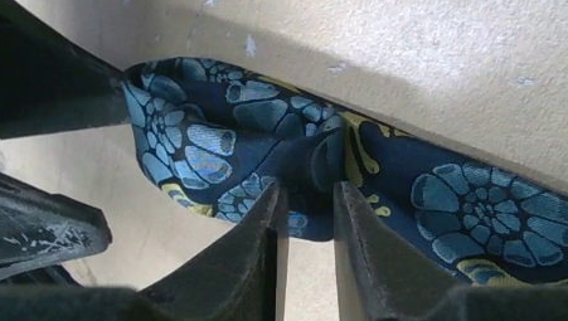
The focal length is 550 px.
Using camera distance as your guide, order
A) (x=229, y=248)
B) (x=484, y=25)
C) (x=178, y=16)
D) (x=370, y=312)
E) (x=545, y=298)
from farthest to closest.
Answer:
(x=178, y=16)
(x=484, y=25)
(x=229, y=248)
(x=370, y=312)
(x=545, y=298)

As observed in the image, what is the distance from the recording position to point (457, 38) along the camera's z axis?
132mm

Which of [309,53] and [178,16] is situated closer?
[309,53]

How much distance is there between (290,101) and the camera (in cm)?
15.9

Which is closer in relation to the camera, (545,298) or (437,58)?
(545,298)

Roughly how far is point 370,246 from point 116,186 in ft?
0.723

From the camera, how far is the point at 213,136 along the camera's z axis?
0.155m

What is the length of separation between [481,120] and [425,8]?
3.2 centimetres

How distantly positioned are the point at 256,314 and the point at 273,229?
32mm

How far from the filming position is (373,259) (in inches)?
3.56

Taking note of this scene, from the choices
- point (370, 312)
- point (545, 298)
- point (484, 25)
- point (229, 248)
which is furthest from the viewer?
point (484, 25)

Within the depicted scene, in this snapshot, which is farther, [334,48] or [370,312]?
[334,48]

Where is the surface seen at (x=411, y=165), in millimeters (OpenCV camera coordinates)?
(34, 1, 145)

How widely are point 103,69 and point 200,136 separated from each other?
0.086m

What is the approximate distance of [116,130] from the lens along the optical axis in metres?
0.270

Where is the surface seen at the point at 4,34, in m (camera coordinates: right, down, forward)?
(-0.108, -0.049, 0.214)

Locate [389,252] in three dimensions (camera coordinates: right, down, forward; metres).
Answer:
(0.018, 0.016, 0.094)

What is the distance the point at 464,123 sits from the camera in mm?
140

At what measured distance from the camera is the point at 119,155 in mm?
278

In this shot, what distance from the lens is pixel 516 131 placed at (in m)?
0.131

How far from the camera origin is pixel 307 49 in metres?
0.167

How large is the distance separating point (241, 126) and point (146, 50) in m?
0.087

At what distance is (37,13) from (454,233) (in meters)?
0.240
